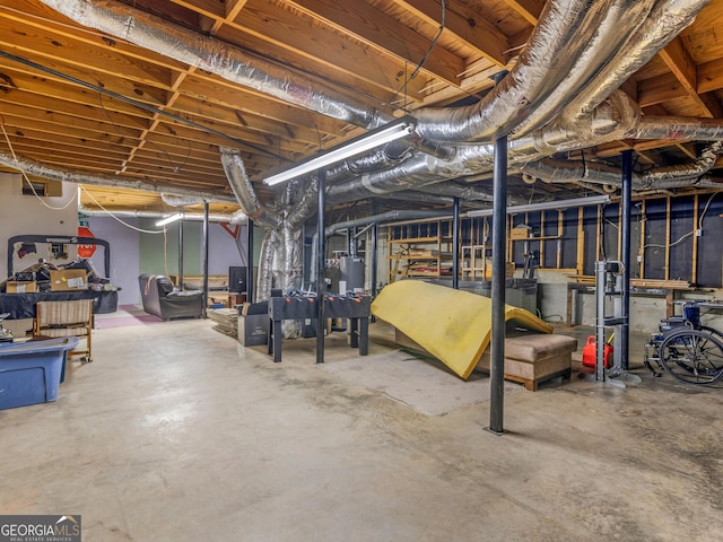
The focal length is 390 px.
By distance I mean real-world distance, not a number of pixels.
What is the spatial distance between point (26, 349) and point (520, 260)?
7968mm

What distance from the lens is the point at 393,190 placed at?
185 inches

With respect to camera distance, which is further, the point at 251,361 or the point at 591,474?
the point at 251,361

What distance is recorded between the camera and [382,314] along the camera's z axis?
17.1ft

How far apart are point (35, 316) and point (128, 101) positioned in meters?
2.69

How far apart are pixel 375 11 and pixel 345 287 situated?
177 inches

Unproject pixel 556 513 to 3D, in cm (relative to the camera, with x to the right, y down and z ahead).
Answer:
(92, 114, 182)

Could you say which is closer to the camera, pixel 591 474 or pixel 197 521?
pixel 197 521

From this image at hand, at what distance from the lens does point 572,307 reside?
7289 millimetres

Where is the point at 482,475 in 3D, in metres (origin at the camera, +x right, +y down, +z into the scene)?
(0.67, 1.13, 2.12)

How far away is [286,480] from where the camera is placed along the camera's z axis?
206 cm

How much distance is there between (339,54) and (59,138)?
3848 millimetres

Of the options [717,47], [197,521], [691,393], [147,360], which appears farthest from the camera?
[147,360]

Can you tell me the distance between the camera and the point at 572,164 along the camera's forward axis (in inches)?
173

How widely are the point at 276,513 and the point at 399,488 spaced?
63 centimetres

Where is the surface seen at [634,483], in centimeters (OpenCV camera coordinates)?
(147, 115, 207)

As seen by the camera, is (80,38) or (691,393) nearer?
(80,38)

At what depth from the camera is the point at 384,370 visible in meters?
4.18

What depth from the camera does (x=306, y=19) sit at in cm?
250

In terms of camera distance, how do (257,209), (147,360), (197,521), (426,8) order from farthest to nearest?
(257,209), (147,360), (426,8), (197,521)

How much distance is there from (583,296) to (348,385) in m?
5.75

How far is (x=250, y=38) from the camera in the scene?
261 centimetres

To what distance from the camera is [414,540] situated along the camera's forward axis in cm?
162
